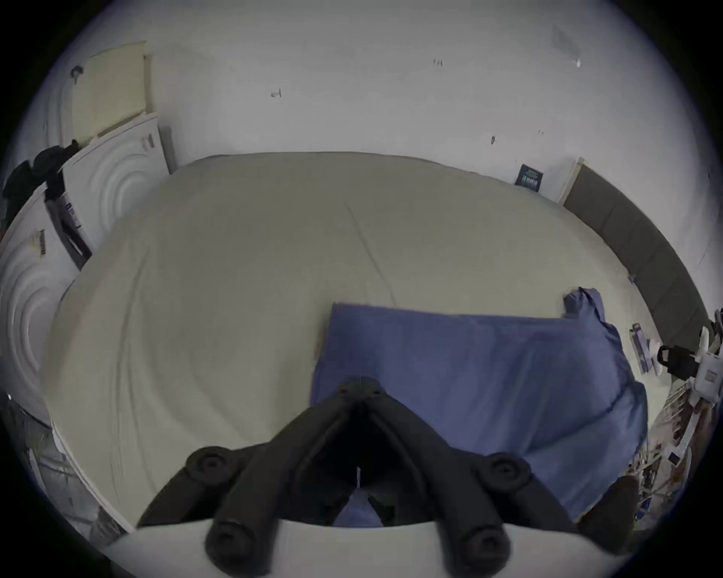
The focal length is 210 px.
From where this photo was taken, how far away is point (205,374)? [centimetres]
17.9 centimetres
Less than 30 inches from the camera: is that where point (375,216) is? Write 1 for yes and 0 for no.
1
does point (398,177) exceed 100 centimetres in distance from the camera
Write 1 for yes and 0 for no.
0
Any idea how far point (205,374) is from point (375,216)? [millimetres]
372 millimetres
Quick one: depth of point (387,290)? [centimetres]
27.4 centimetres
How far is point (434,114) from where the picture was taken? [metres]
0.662 metres
